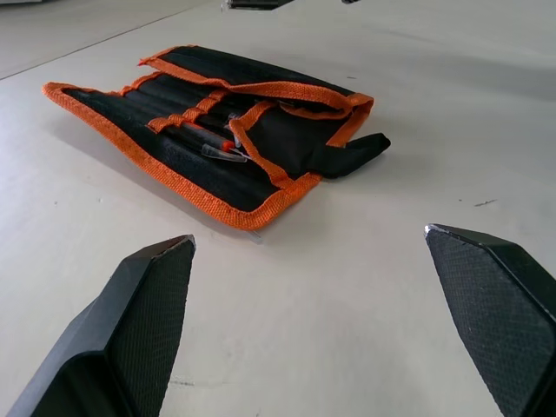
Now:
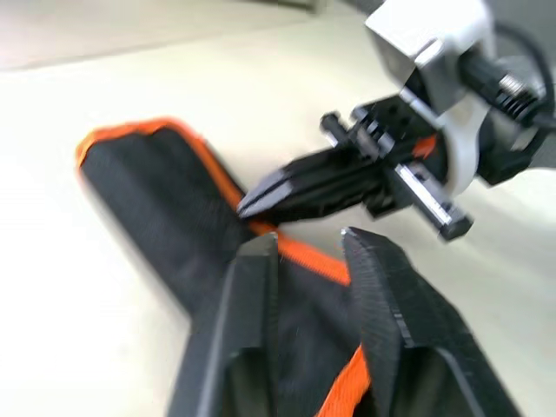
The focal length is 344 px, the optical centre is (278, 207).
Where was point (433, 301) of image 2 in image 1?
on the gripper
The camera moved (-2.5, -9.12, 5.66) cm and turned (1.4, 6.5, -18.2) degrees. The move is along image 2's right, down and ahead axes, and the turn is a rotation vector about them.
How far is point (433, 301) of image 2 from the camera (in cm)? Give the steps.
In image 1: it moves with the camera, so can't triangulate
Estimated depth ≈ 6.5 cm
